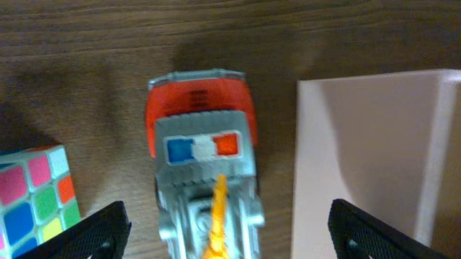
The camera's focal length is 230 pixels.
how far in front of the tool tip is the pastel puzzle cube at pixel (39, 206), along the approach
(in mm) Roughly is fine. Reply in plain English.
The fingertips would draw level with the pastel puzzle cube at pixel (39, 206) after a forward move of 25 mm.
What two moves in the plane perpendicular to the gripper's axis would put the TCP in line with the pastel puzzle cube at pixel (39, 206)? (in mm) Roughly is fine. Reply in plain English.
Aligning the claw with the pastel puzzle cube at pixel (39, 206) in the gripper's own frame takes 106 mm left and 22 mm down.
